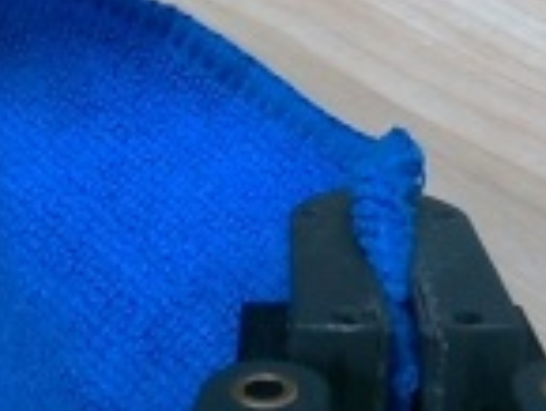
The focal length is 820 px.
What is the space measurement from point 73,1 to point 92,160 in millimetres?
26

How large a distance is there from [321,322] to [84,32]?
80mm

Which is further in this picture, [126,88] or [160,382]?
[126,88]

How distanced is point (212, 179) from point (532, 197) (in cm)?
13.7

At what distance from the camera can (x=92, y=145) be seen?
0.446ft

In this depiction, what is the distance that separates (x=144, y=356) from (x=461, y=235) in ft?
0.14

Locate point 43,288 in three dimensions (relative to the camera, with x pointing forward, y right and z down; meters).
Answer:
(0.134, -0.037, 0.013)

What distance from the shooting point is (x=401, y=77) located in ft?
0.84

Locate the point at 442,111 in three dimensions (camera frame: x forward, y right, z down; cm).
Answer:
(24.8, 5.2, -2.9)

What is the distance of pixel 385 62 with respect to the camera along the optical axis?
26.0 cm

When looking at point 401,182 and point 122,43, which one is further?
point 122,43

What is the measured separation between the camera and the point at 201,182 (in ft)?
0.39

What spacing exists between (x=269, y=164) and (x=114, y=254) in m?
0.03

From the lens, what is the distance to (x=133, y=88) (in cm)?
13.6

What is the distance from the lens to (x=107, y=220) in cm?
13.3

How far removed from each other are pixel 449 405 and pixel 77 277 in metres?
0.07

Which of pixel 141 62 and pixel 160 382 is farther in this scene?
pixel 141 62

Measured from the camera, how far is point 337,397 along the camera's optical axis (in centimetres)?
7.5

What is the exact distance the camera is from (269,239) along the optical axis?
0.10 metres

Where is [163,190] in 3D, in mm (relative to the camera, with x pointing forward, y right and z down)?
(128, -17, -2)

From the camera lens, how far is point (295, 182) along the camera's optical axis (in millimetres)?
107
